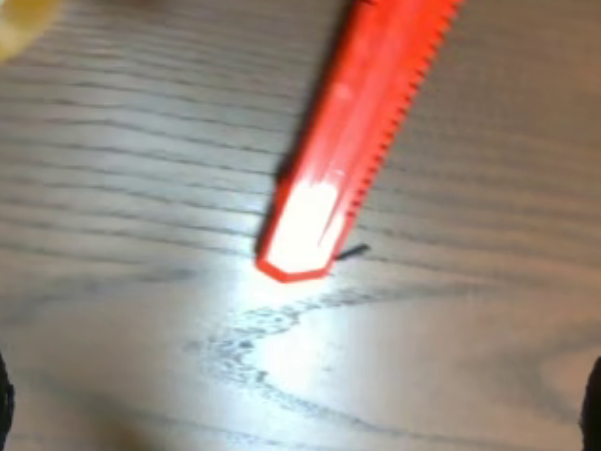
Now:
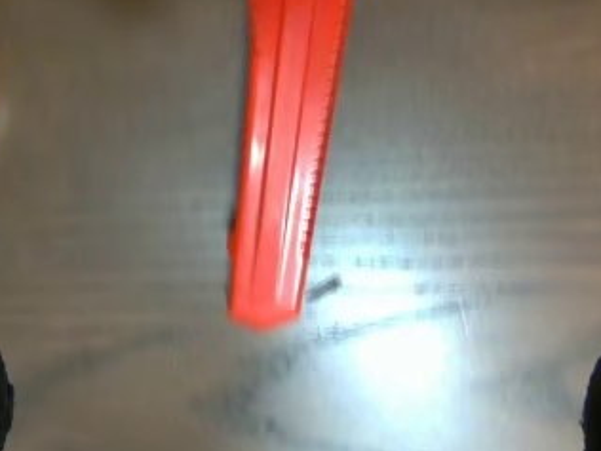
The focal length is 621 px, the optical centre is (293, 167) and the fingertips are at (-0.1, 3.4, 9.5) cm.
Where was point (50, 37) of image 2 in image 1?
out of view
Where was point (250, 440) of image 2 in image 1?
[235, 389]
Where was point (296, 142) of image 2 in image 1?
[378, 107]
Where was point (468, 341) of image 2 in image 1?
[467, 322]
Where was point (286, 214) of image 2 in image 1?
[346, 174]
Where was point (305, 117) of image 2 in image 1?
[394, 84]
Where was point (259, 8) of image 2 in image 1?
out of view
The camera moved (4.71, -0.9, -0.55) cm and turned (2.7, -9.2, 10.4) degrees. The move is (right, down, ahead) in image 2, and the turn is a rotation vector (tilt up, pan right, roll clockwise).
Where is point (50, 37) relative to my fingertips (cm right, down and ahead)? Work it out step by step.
Same point in image 1: out of view, so can't triangulate
Estimated depth ~ 17.7 cm
Right of the camera = (x - centre x) * depth / focal length = (50 - 293) * 17.7 / 621 = -6.9 cm
Down from the camera = (y - centre y) * depth / focal length = (37 - 167) * 17.7 / 621 = -3.7 cm
From the fingertips = (right, down, depth) - fingertips = (-6.9, -3.7, 17.7) - (-0.1, 3.4, 9.5) = (-6.8, -7.1, 8.2) cm
If I closed now, would that point be between the fingertips? no
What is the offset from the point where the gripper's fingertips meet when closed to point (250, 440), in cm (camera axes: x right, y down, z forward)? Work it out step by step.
Same point in image 1: (235, 389)
Lens distortion: small
Without the rotation = (235, 389) rotated by (-2.7, 9.2, -10.4) degrees = (379, 421)
Parallax in x = 379 - 250 = 129 px
Pixels from centre = 379 - 293 = 86 px
Depth = (focal length * move right - pixels from centre * move ahead) / parallax = (621 * 4.71 - 86 * (-0.55)) / 129 = (2924.91 - (-47.3)) / 129 = 2972.21 / 129 = 23.0 cm
Right of the camera = (x - centre x) * depth / focal length = (250 - 293) * 23.0 / 621 = -1.6 cm
Down from the camera = (y - centre y) * depth / focal length = (440 - 167) * 23.0 / 621 = 10.1 cm
From the fingertips = (right, down, depth) - fingertips = (-1.6, 10.1, 23.0) - (-0.1, 3.4, 9.5) = (-1.5, 6.7, 13.5) cm
If I closed now, would that point be between the fingertips? no
